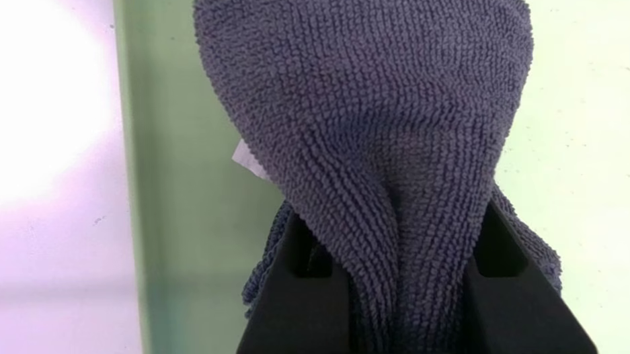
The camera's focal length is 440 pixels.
depth to the point at (341, 342): 68 mm.
camera depth of the point at (506, 168): 134 mm.
d(the point at (144, 136), the point at (341, 342)): 104 mm.
the point at (259, 243) distance from viewpoint: 143 mm.
